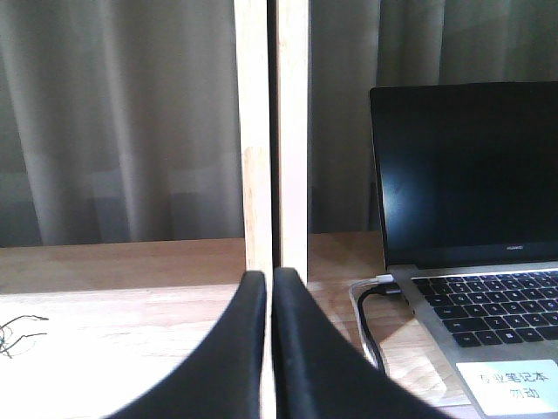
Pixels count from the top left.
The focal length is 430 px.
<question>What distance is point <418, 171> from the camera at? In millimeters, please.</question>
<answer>about 497 mm</answer>
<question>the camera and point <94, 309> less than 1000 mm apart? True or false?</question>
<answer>true</answer>
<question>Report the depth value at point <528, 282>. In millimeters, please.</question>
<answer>about 459 mm</answer>
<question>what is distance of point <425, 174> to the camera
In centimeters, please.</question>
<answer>about 49.7 cm</answer>
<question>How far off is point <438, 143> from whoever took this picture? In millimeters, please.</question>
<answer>about 501 mm</answer>
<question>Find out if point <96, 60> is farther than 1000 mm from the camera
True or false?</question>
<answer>false</answer>
